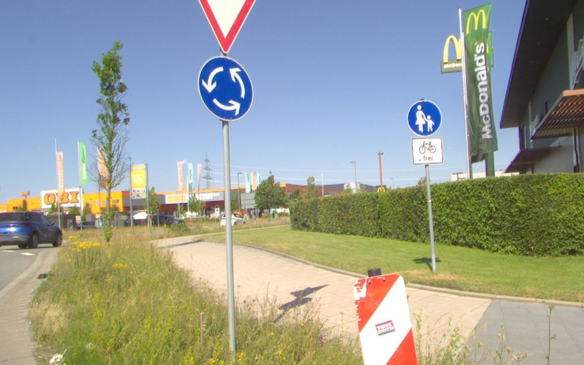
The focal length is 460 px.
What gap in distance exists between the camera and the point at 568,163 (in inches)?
882

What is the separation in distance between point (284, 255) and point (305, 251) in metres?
0.73

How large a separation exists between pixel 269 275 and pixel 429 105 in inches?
168

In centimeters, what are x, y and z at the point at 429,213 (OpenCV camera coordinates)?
(388, 84, 1293)

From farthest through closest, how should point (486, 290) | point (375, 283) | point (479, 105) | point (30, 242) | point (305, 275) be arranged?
point (479, 105), point (30, 242), point (305, 275), point (375, 283), point (486, 290)

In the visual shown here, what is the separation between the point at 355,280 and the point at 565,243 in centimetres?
475

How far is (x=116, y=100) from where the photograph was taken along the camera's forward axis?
1437 centimetres

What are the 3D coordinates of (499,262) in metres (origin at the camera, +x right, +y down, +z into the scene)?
(4.22, 1.56, 9.25)

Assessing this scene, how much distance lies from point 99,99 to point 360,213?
9.60 metres

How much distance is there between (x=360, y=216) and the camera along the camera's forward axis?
17.1 meters

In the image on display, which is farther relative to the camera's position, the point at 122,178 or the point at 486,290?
the point at 122,178

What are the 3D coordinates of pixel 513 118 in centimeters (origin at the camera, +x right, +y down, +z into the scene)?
(2150, -591, 4479)

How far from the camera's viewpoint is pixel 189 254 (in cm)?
1367

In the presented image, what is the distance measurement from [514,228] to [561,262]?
4.35ft

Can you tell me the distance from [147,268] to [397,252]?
243 inches

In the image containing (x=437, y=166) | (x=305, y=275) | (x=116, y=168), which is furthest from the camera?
(x=116, y=168)

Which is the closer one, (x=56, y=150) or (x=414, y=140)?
(x=414, y=140)

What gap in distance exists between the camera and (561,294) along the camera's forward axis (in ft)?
19.9

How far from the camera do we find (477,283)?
23.3 ft

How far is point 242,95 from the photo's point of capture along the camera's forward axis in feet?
14.6

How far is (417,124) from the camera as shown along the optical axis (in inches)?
308

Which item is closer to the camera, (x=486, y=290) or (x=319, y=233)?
(x=486, y=290)

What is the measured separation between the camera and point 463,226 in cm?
1160
